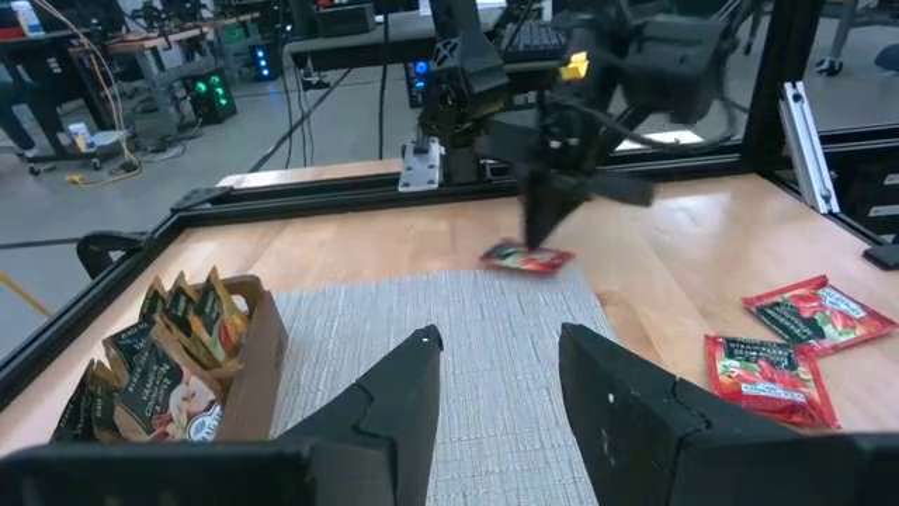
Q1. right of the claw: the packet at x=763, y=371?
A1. Yes

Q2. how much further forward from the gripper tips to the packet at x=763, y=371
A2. ~153 mm

